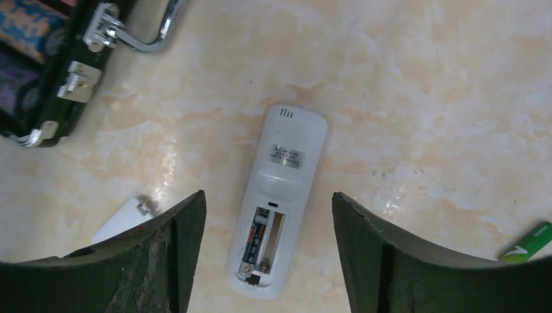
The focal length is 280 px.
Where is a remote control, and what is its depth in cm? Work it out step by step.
Position in the image: (280, 202)
Opposite edges: (245, 194), (304, 210)
Size in the image = √((304 - 245)² + (210 - 194)²) = 61 px
Real size ≈ 4.4 cm
Depth = focal length × real size / size in the image = 280 × 4.4 / 61 = 20.2 cm
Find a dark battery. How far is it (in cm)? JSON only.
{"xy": [254, 242], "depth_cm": 20.0}
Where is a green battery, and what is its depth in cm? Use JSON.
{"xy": [528, 242], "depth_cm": 19.5}
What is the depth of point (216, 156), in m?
0.221
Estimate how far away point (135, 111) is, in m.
0.226
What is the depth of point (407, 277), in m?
0.067
